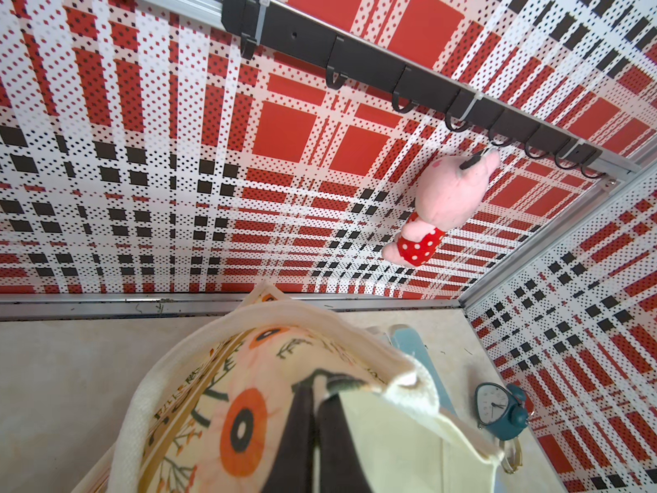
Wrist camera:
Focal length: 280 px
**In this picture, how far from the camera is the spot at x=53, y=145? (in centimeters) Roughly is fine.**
29

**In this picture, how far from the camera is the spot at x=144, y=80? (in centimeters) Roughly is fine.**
27

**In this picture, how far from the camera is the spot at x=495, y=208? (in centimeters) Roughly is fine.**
60

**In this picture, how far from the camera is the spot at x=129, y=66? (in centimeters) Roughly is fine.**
26

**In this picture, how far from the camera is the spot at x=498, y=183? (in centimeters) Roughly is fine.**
54

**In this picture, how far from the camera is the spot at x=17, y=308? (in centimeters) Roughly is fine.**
41

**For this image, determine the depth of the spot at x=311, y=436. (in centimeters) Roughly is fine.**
7

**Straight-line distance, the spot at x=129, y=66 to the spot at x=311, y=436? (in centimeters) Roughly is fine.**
34

